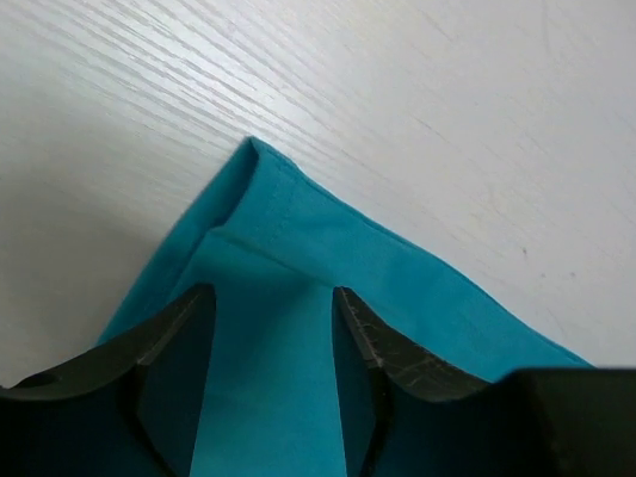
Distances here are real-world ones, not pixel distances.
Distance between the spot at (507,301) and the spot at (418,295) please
51 mm
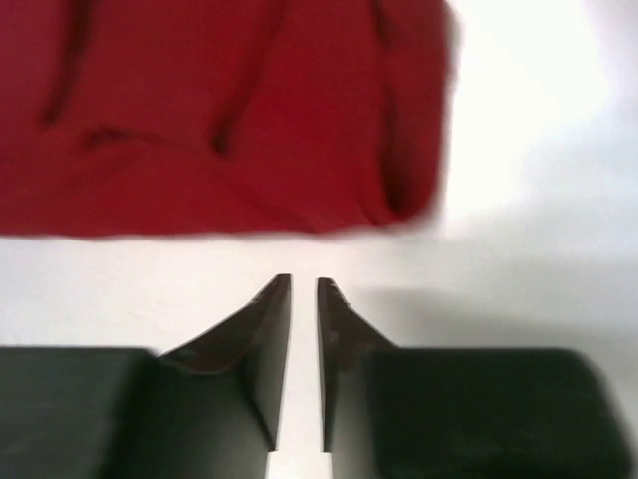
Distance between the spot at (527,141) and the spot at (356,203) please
85 mm
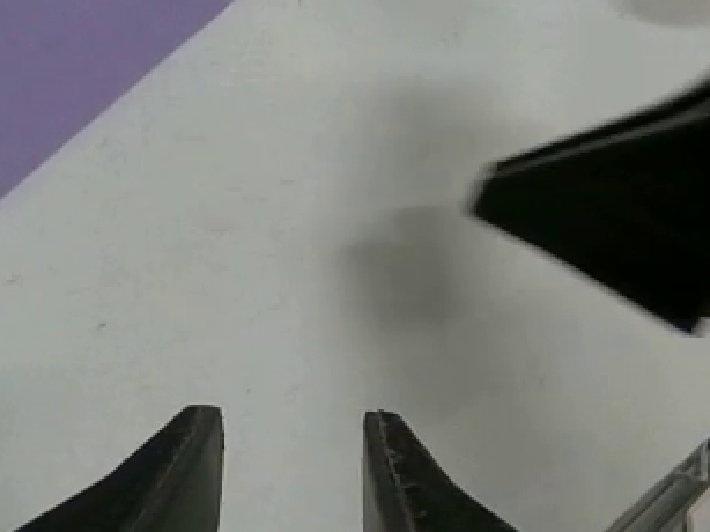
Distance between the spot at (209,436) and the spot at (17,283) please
121 mm
